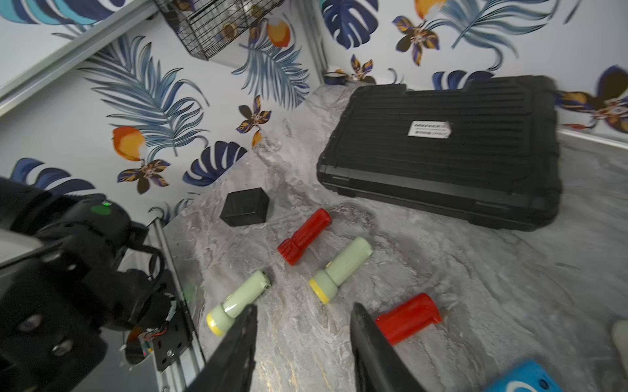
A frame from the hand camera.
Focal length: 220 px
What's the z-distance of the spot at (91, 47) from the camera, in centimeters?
The camera is 43.9 cm from the spot at (91, 47).
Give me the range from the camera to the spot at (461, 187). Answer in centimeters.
Somewhere near 33.4 cm.
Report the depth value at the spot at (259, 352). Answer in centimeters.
I'd say 37.0 cm.
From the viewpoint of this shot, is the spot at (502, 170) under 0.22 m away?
No.
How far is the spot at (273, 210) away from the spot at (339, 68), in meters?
Roughly 0.581 m in a straight line.
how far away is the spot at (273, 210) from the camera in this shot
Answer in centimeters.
The camera is 54.2 cm from the spot at (273, 210).
